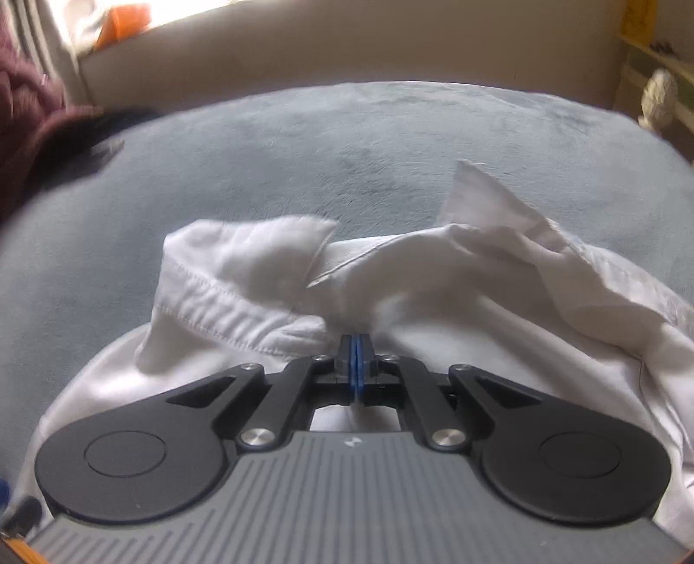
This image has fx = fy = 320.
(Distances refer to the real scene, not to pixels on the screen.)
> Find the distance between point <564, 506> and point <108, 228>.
roughly 0.461 metres
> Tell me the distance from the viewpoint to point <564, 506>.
roughly 0.037 metres
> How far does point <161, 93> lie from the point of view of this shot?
roughly 0.879 metres
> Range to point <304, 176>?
roughly 0.306 metres
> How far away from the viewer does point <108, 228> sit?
roughly 0.317 metres
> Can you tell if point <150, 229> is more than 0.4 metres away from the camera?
nope
